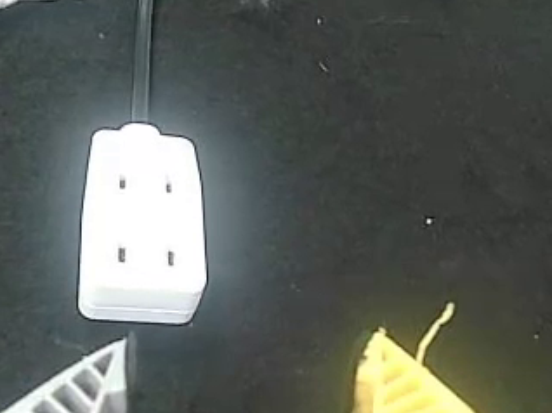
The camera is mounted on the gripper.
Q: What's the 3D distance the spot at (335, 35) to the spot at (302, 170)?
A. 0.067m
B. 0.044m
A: A.
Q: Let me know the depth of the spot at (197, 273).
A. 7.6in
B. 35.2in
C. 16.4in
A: A.
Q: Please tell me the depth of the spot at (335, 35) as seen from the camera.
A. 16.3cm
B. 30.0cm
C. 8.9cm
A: B.
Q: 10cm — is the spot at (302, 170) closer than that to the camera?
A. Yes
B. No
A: B.
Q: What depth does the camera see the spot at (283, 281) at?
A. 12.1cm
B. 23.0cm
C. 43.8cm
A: B.
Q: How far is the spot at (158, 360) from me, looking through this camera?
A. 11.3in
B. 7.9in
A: B.
